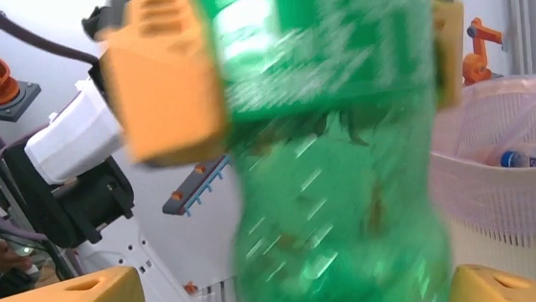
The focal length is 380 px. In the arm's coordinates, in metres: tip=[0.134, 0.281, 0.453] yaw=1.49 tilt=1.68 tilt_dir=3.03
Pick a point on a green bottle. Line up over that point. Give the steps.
Green bottle: pixel (315, 3)
Going straight down, the gripper lands at: (296, 284)
Offset right in the picture ≈ 0.021 m
Offset up in the picture ≈ -0.006 m, after correcting for the viewing angle (in raw pixels, the point is above the landing spot)
Picture right, in the arm's axes = (cos(yaw), sin(yaw)) = (cos(1.49), sin(1.49)) = (0.081, 0.997)
Picture up, in the arm's axes = (-sin(yaw), cos(yaw)) = (-0.997, 0.081)
Move = offset right * picture right + offset up * picture up = 0.021 * (0.081, 0.997) + (-0.006) * (-0.997, 0.081) = (0.008, 0.020) m
New position = tip + move = (0.134, 0.281) + (0.008, 0.020) = (0.142, 0.301) m
Distance to move = sqrt(0.008^2 + 0.020^2) = 0.022 m
Lined up before moving (within 0.02 m)? 0.022 >= 0.02, so no
